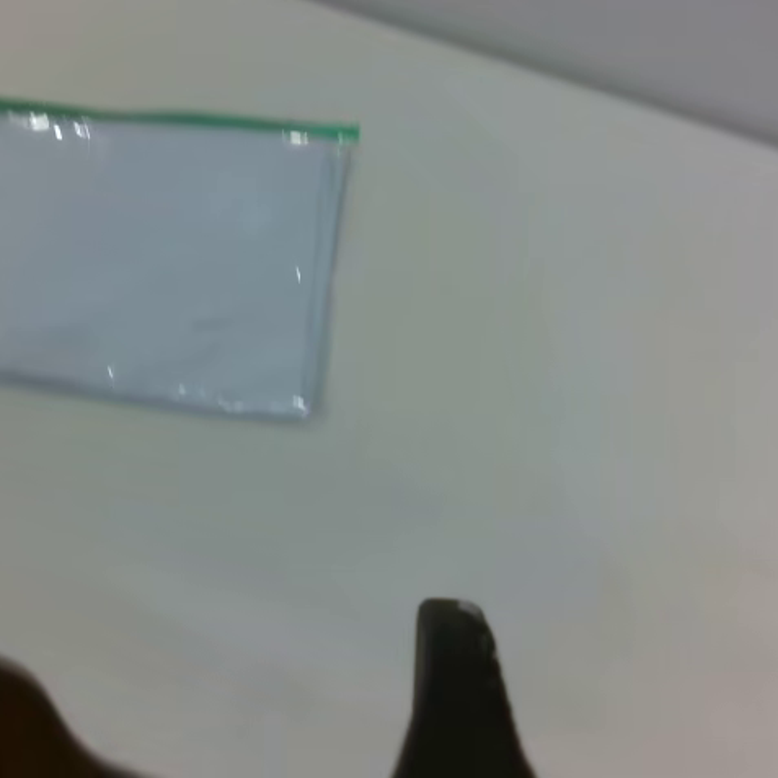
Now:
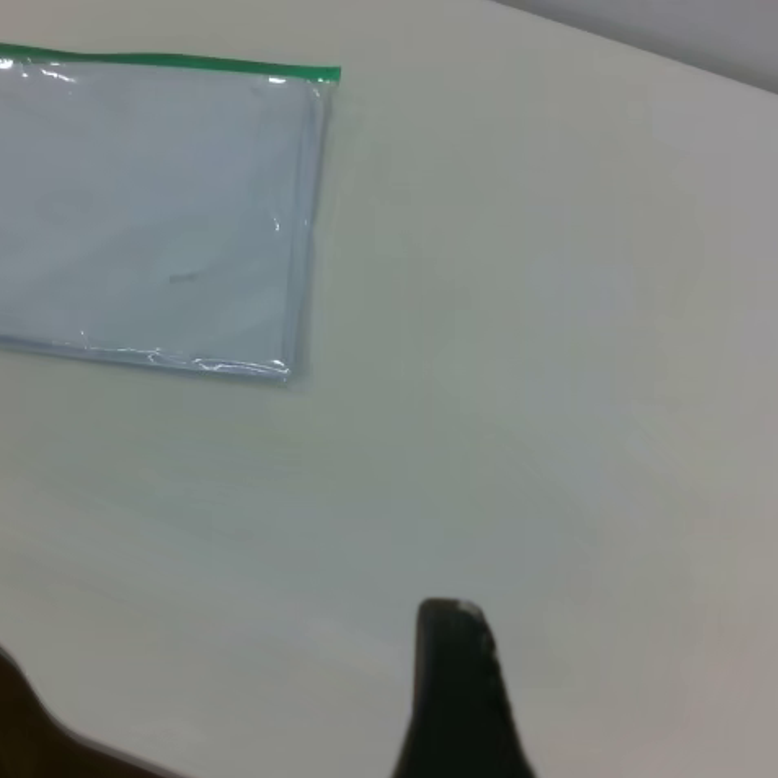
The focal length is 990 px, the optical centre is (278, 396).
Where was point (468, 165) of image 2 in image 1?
[479, 219]
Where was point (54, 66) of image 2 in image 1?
[87, 126]
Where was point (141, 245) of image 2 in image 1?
[166, 291]
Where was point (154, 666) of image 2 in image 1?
[173, 692]
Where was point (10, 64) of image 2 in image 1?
[45, 124]
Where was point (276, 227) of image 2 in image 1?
[295, 275]
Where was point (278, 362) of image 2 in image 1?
[297, 400]
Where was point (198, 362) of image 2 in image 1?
[219, 401]
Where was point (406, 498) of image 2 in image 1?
[419, 534]
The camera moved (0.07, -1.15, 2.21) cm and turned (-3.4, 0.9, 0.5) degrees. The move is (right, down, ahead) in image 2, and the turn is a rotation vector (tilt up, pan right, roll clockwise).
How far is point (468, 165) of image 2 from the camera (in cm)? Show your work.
Match in image 1: (479, 219)
Lens distortion: small
Corrected for the turn = (479, 219) rotated by (3.4, -0.9, -0.5) degrees = (463, 157)
Shift in y = 157 - 165 = -8 px, too small to triangulate
Estimated depth ≈ 63.3 cm
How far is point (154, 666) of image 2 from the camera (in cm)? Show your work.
Match in image 1: (173, 692)
Lens distortion: small
Corrected for the turn = (173, 692) rotated by (3.4, -0.9, -0.5) degrees = (161, 630)
Shift in y = 630 - 666 = -36 px
Pixels from centre = 630 - 396 = 234 px
Depth = (focal length * move down - pixels from centre * move ahead) / shift = (990 * (-1.15) - 234 * 2.21) / (-36) = (-1138.5 - 517.14) / (-36) = -1655.64 / (-36) = 46.0 cm
